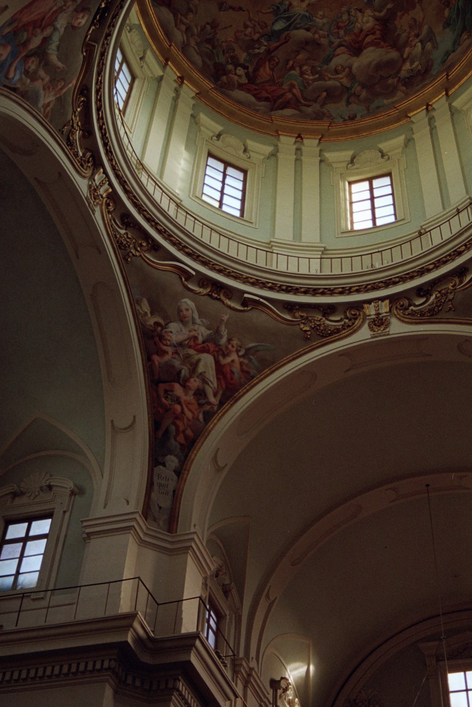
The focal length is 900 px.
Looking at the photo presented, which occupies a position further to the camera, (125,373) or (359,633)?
(359,633)

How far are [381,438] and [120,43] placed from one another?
25.7 feet

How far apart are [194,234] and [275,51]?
494 centimetres

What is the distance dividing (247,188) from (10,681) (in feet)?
30.9

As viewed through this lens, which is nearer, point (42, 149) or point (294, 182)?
point (42, 149)

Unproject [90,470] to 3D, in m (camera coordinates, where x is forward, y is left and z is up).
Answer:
(13.21, 2.14, -1.72)

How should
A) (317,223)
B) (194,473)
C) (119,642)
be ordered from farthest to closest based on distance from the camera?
(317,223), (194,473), (119,642)

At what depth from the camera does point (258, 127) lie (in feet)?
56.8

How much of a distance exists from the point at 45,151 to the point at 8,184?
802mm

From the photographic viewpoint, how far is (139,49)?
51.2ft

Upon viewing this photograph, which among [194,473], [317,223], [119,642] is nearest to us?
[119,642]

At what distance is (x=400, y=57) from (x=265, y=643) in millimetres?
10926

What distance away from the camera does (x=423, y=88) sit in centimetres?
1678

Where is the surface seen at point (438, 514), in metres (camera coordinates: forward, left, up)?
(16.38, -3.69, -2.94)

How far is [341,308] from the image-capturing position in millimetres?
14123

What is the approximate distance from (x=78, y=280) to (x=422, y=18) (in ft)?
27.3

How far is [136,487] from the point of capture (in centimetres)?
1265

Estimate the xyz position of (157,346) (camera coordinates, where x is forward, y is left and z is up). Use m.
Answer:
(13.61, 1.18, 0.10)

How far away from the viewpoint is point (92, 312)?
43.7 feet

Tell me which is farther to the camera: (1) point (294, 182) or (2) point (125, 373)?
(1) point (294, 182)

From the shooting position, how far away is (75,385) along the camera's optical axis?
13617mm

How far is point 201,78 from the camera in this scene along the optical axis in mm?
16853

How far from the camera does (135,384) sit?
13298mm
